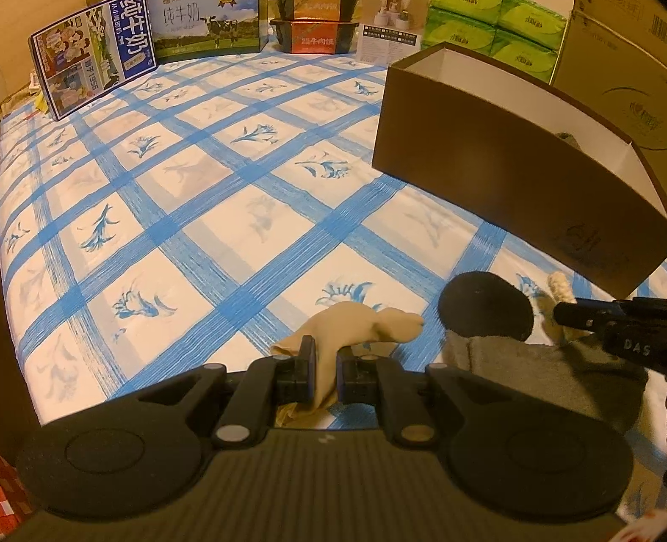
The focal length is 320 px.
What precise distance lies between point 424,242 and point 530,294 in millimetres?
113

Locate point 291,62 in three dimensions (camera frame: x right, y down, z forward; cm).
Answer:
(-8.5, -43.2, 54.7)

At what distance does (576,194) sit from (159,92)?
645 millimetres

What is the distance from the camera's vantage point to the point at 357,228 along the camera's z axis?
0.903 feet

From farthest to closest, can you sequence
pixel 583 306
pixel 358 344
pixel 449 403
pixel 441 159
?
pixel 441 159 → pixel 583 306 → pixel 358 344 → pixel 449 403

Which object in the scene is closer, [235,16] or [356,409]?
[356,409]

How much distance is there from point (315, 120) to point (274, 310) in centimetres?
28.0

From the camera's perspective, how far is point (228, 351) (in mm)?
202

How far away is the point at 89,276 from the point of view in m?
0.222

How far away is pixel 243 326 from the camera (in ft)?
0.701

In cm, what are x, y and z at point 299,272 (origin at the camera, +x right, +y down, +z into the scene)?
(-2.7, 0.1, 24.4)

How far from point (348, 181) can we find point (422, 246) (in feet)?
0.339

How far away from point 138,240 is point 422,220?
0.874ft

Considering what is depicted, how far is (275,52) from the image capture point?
0.599m

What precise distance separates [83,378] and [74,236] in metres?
0.161

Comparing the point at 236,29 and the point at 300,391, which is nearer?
the point at 300,391

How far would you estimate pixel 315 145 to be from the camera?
1.141 ft

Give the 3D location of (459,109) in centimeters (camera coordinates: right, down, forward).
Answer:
(11.0, -13.9, 23.3)

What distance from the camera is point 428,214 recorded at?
294 mm

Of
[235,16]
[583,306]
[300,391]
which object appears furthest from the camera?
[235,16]

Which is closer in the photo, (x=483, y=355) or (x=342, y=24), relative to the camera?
(x=483, y=355)

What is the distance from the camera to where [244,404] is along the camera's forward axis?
7.3 centimetres

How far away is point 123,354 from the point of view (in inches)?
7.43
